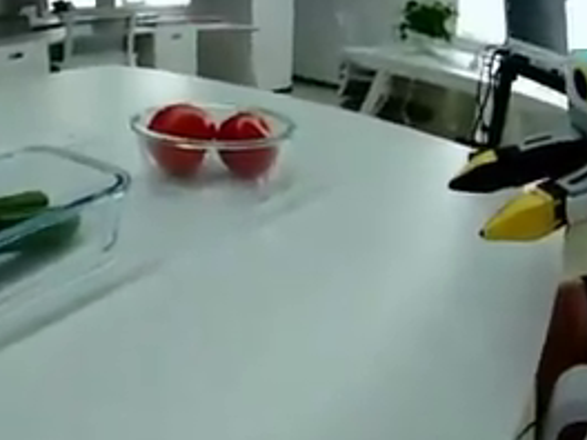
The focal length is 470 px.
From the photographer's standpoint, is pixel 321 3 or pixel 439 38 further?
pixel 321 3

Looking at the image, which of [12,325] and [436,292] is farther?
[436,292]

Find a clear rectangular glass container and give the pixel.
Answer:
[87, 230]

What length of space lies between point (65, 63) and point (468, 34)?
360.4 centimetres

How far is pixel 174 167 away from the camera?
46.9 cm

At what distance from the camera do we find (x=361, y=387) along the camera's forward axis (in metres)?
0.252

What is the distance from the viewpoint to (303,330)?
0.290 meters

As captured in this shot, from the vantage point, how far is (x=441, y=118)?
111.84 inches

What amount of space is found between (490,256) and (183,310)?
28.9cm

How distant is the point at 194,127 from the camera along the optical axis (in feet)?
1.507

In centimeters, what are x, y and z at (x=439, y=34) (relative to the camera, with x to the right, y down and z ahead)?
(93.6, -108.3, 258.3)

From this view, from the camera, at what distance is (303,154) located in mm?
602

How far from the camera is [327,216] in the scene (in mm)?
443

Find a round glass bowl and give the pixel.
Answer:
[210, 165]

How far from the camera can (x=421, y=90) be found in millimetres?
2490

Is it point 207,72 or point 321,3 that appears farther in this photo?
point 321,3

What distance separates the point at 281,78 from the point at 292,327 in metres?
4.525

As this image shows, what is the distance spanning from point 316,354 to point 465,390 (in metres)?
0.097

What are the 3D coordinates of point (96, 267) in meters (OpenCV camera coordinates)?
(-0.141, 0.034, 0.317)
